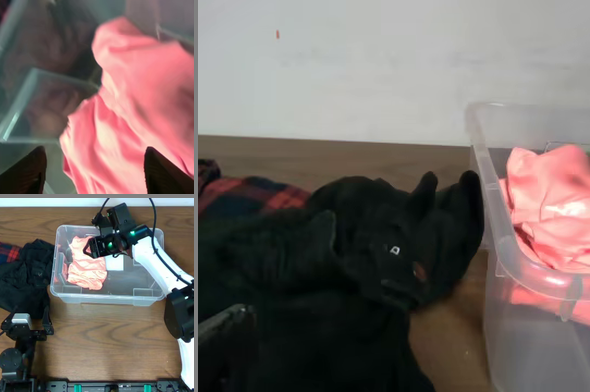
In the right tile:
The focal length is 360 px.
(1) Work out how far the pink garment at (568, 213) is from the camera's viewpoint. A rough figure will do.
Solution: 0.36m.
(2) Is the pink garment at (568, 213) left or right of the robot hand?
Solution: Right.
